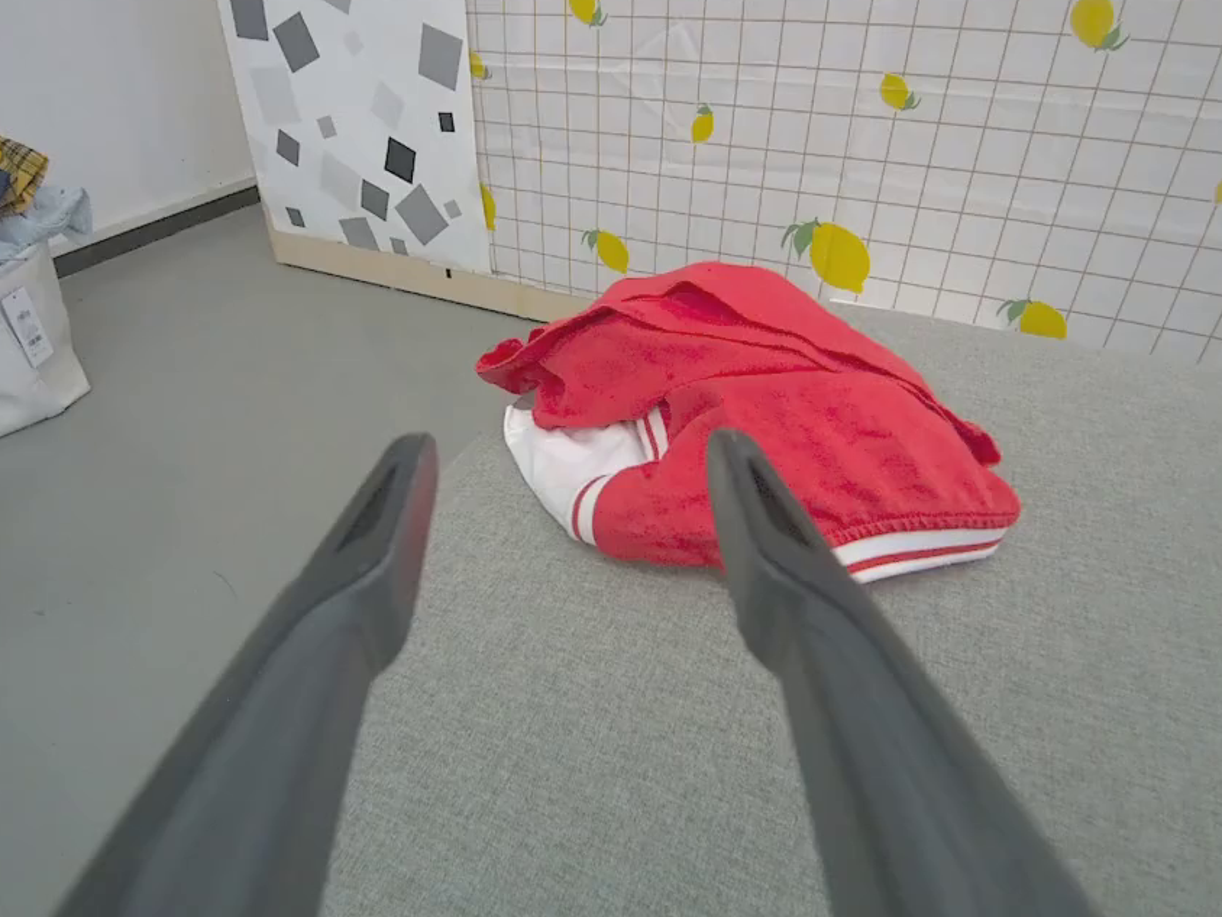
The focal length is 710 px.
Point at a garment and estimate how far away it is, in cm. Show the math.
Position in the image: (702, 352)
Edges: (534, 400), (989, 438)
Apparent size = sqrt((989 - 534)^2 + (438 - 400)^2) = 457 px
Actual size: about 21.7 cm
Depth = focal length * actual size / apparent size = 710 * 21.7 / 457 = 33.7 cm
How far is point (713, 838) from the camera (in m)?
0.209
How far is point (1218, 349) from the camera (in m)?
0.811
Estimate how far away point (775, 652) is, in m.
0.096
